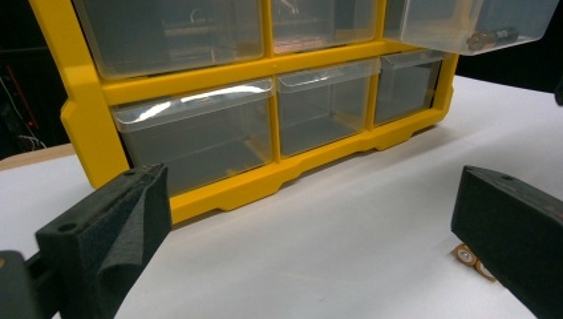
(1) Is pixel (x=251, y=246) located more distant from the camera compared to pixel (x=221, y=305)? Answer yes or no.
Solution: yes
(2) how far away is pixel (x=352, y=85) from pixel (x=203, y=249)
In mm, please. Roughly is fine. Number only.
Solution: 206
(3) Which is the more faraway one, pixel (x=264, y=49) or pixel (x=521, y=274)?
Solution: pixel (x=264, y=49)
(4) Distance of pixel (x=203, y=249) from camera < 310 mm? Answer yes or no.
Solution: yes
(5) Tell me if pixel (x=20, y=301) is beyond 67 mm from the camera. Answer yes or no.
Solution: no
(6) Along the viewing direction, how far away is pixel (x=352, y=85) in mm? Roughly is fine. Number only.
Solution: 290
